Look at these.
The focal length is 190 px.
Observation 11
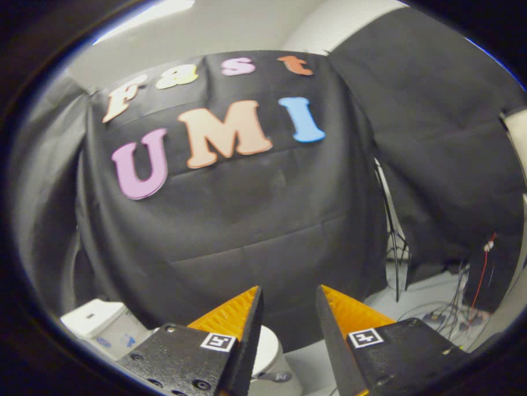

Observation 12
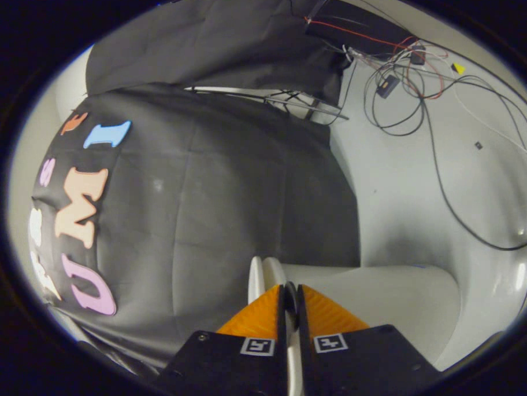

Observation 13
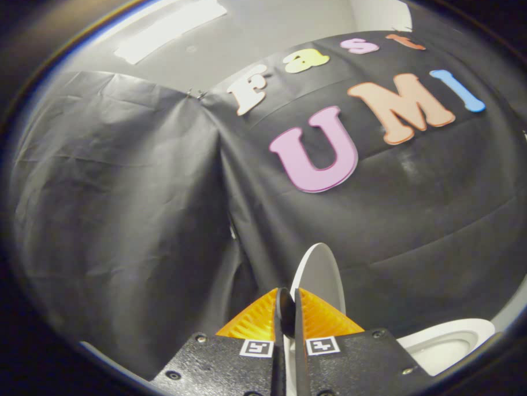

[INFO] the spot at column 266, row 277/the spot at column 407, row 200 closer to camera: spot at column 407, row 200
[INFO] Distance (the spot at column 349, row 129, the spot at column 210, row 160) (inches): 24.2
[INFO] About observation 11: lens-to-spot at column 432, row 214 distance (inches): 27.9
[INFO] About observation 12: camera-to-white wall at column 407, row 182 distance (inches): 13.9
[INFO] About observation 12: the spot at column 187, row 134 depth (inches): 27.0
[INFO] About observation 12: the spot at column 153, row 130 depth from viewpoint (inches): 26.7
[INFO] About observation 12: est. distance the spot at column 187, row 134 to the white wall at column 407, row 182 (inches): 31.1
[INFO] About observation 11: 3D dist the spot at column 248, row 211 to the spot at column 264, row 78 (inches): 36.6
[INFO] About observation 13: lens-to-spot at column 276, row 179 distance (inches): 31.3
